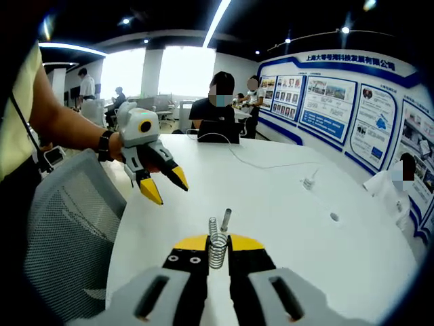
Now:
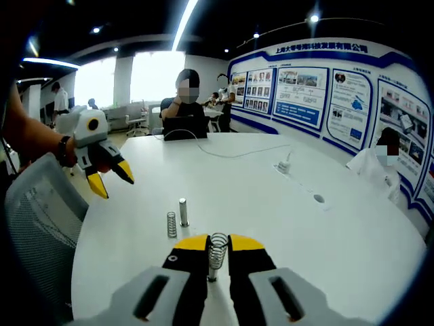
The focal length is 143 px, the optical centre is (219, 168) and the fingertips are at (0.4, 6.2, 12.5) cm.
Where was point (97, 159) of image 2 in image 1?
[146, 160]
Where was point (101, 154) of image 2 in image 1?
[151, 156]
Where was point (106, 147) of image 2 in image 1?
[157, 149]
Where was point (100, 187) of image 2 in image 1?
[154, 193]
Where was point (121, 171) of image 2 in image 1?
[175, 177]
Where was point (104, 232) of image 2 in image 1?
[142, 231]
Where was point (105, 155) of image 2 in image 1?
[156, 158]
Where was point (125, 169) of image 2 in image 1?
[179, 176]
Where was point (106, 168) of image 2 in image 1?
[155, 169]
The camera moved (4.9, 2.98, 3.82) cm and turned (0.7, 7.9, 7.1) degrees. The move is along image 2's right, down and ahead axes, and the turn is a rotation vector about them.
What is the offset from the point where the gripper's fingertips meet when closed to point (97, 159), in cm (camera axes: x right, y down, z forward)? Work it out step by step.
Same point in image 1: (146, 160)
Lens distortion: too large to triangulate
Depth by eye ≈ 20.6 cm
Right of the camera ≈ -24.0 cm
Down from the camera ≈ -1.6 cm
Offset = (right, down, depth) - fingertips = (-24.0, -1.6, 20.6) - (0.4, 6.2, 12.5) = (-24.4, -7.8, 8.1) cm
Would closing now pinch that exact spot? no
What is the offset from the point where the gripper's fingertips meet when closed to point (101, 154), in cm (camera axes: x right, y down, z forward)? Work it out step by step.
Same point in image 1: (151, 156)
Lens distortion: too large to triangulate
Depth by eye ≈ 20.4 cm
Right of the camera ≈ -22.4 cm
Down from the camera ≈ -2.6 cm
Offset = (right, down, depth) - fingertips = (-22.4, -2.6, 20.4) - (0.4, 6.2, 12.5) = (-22.8, -8.8, 7.9) cm
Would closing now pinch that exact spot? no
